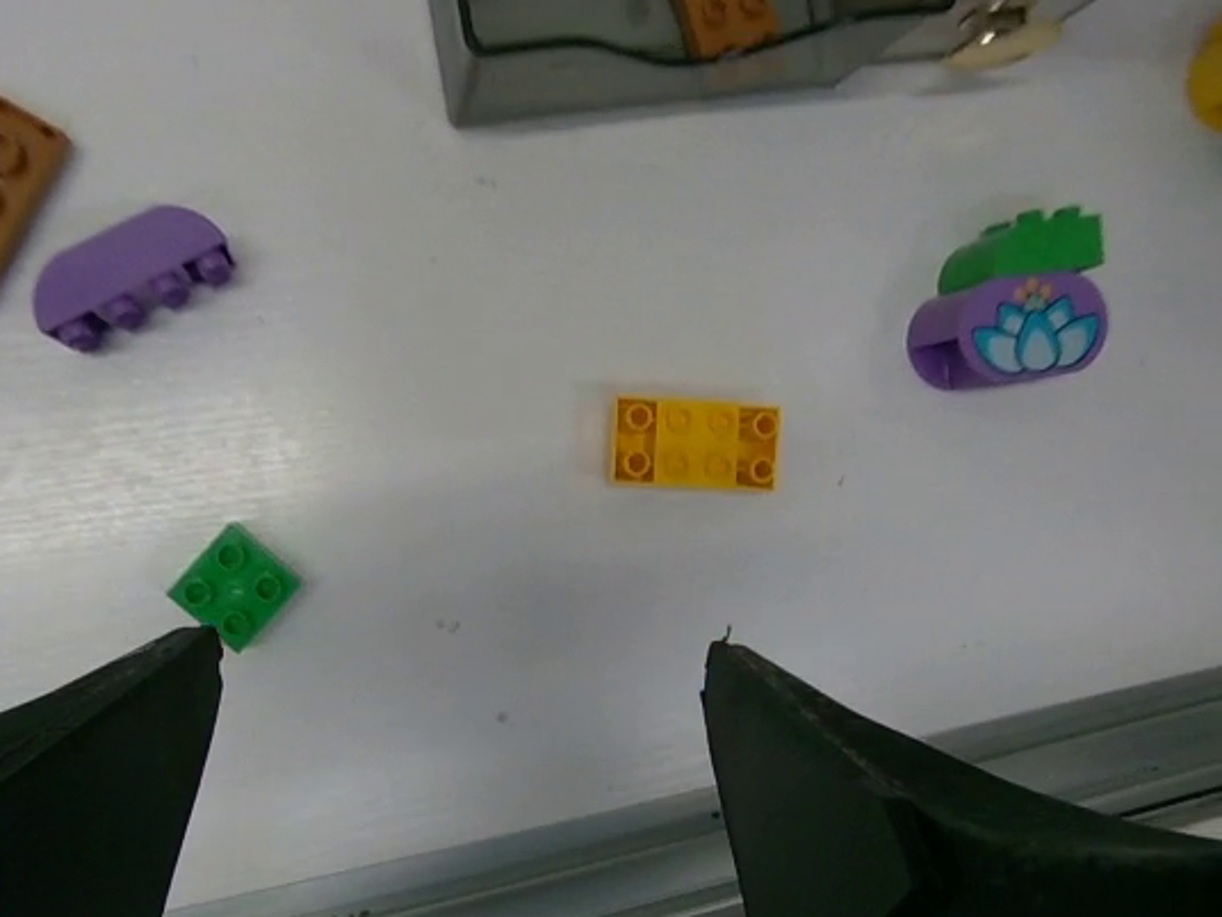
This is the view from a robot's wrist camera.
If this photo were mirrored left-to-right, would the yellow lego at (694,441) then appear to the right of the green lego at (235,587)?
no
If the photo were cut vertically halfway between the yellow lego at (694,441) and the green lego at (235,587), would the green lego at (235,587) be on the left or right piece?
left
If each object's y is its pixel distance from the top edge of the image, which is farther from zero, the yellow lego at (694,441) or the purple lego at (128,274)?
the yellow lego
